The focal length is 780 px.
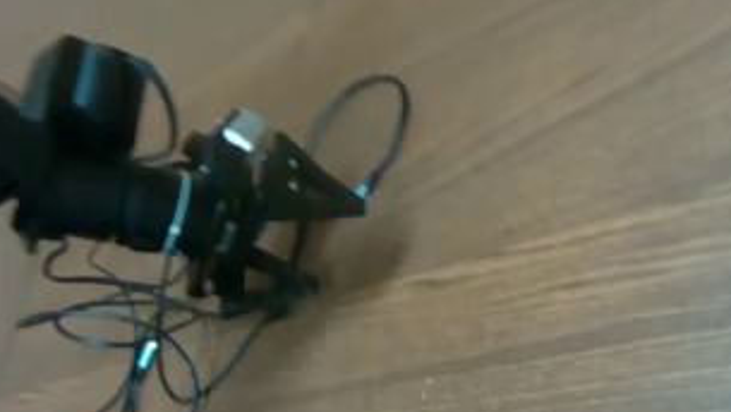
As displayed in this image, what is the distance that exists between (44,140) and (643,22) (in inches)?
15.52

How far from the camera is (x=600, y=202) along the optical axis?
1.600 feet

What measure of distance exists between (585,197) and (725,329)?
13.6 cm

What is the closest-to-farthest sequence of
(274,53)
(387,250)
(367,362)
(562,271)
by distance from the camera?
(562,271), (367,362), (387,250), (274,53)

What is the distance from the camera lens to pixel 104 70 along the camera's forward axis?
21.00 inches

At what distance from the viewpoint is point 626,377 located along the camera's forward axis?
421mm

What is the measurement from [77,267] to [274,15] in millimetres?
399

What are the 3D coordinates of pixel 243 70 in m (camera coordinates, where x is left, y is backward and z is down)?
(0.135, -0.928, -0.153)

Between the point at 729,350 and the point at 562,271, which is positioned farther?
the point at 562,271

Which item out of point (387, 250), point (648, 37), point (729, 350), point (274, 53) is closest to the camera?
point (729, 350)

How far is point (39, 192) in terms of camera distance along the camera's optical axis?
498 millimetres

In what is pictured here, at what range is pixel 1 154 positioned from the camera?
1.549ft

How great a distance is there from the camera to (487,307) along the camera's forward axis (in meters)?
0.516

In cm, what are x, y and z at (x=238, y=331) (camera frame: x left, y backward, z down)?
(11.1, -71.4, 11.4)

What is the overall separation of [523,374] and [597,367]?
0.052 meters

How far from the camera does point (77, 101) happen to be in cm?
51.9

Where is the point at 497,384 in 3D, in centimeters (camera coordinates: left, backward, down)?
(-8.5, -48.4, 11.4)

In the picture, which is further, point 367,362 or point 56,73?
point 367,362

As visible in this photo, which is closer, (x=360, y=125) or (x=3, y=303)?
(x=360, y=125)

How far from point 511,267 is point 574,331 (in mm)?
74

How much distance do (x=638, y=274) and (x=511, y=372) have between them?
0.333 ft

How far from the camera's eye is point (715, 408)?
377mm

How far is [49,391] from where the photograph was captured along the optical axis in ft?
3.055
